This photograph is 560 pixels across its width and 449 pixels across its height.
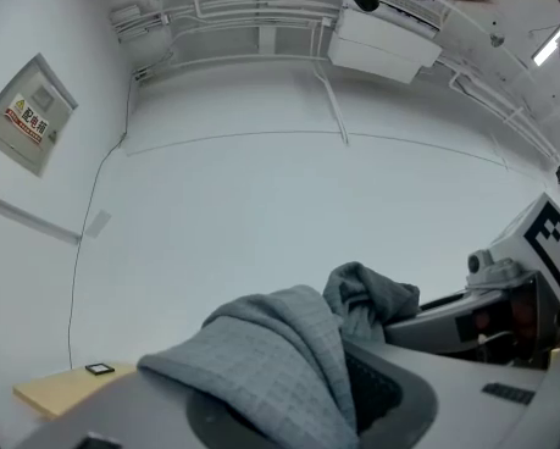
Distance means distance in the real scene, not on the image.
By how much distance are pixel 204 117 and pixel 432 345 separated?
5.549ft

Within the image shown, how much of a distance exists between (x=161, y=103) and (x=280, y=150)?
1.235m

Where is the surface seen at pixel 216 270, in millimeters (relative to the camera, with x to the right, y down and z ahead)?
(-343, 239, 951)

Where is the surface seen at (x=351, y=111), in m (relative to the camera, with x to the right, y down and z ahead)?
(0.595, -1.000, 1.410)

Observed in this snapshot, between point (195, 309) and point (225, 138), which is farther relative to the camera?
point (225, 138)

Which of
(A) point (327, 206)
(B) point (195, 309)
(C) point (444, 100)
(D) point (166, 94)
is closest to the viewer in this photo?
(B) point (195, 309)

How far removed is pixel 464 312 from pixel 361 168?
1.295 metres

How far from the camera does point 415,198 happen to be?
1.140 metres

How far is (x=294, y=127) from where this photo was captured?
1.302 metres

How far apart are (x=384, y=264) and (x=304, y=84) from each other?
1.688 m

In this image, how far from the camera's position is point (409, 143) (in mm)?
1328

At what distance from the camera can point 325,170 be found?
46.40 inches

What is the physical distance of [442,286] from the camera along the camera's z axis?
3.018 feet

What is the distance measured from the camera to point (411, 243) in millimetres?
1021

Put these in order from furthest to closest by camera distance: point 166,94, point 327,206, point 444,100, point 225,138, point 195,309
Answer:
point 444,100, point 166,94, point 225,138, point 327,206, point 195,309

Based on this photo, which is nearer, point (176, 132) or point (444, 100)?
point (176, 132)

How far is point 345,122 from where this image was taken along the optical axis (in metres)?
1.353

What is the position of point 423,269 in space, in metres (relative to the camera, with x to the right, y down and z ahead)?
(0.938, 0.277, 0.961)

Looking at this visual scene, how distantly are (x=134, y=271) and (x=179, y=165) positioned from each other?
721mm

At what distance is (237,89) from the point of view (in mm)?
1452

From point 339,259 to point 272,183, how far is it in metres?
0.606

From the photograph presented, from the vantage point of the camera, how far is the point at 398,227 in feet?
3.466
